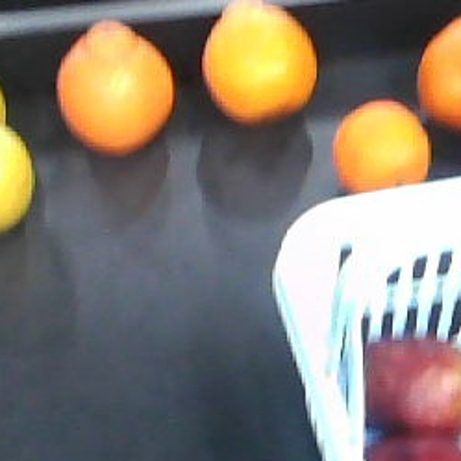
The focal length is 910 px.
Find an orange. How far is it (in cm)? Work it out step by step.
Position in the image: (115, 82)
Endpoints: (67, 52), (162, 128)
Size in the image = sqrt((162 - 67)**2 + (128 - 52)**2) = 122 px
Real size ~ 9.6 cm
Distance = focal length * real size / size in the image = 910 * 9.6 / 122 = 71.6 cm
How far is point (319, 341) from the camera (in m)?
0.479
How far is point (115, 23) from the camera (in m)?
0.741
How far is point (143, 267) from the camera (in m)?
0.697
